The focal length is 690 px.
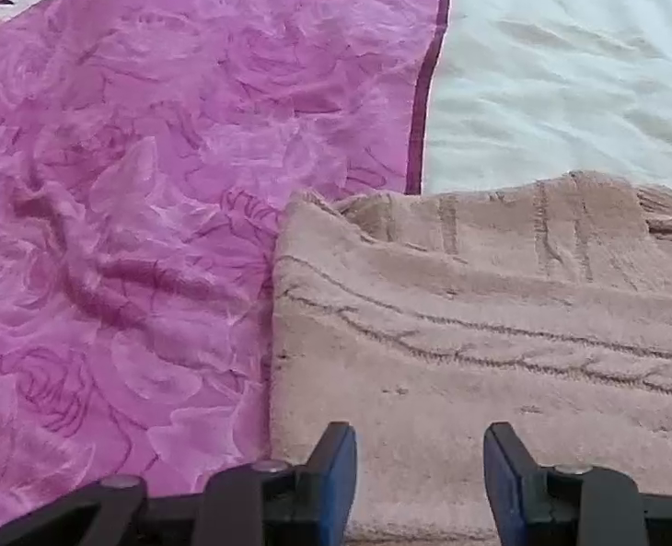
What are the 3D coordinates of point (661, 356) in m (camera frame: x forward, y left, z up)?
(0.256, -0.133, -0.035)

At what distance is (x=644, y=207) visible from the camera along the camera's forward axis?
1.091ft

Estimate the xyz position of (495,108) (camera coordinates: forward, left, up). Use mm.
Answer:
(412, -99, 104)

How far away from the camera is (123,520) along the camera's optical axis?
0.084 metres

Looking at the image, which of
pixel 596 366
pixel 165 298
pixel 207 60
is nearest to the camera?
pixel 596 366

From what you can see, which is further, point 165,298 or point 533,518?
point 165,298

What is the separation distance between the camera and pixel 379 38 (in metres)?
0.470

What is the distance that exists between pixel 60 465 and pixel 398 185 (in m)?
0.229

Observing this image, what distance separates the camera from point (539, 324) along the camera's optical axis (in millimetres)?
273

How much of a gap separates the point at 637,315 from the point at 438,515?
0.449 feet

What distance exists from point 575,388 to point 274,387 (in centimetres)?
11.2

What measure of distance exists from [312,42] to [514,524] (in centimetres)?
44.0

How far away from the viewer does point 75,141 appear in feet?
1.257

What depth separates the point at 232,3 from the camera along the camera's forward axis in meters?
0.532

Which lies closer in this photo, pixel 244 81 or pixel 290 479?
pixel 290 479

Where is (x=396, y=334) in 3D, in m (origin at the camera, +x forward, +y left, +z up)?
(0.266, -0.023, -0.024)

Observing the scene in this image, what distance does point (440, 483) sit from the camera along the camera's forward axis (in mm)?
209

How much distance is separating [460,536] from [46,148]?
32.8 cm

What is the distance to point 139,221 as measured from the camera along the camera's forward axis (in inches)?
12.47

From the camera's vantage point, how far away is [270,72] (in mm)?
457

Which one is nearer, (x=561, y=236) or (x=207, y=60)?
(x=561, y=236)

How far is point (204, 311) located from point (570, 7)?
1.400ft

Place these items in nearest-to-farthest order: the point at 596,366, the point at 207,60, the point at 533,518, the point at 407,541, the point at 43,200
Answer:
the point at 533,518, the point at 407,541, the point at 596,366, the point at 43,200, the point at 207,60
